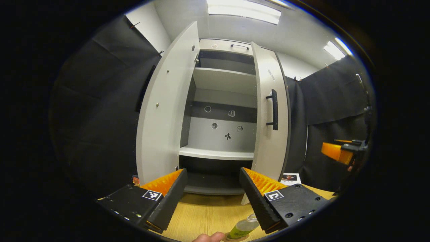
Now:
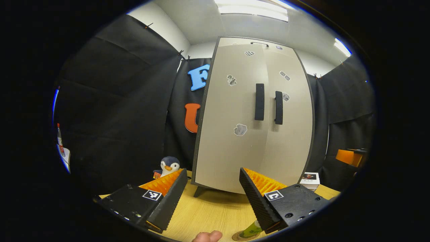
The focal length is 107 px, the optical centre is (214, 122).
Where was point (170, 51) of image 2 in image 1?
[150, 51]
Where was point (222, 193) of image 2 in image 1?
[202, 199]
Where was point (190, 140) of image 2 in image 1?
hidden
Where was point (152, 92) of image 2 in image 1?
[128, 94]
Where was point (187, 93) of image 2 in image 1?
hidden
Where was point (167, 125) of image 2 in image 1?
hidden
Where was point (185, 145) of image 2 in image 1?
hidden
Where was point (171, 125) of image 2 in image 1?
hidden
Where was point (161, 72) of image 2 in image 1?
[138, 73]
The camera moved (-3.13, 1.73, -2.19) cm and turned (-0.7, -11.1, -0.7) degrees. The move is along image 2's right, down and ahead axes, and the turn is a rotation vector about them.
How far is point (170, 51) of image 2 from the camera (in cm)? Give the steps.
In image 1: (150, 51)
Lens distortion: too large to triangulate
Depth ≈ 89.5 cm
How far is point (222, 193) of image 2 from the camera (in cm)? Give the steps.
In image 1: (202, 199)
Lens distortion: too large to triangulate
Depth ≈ 47.8 cm
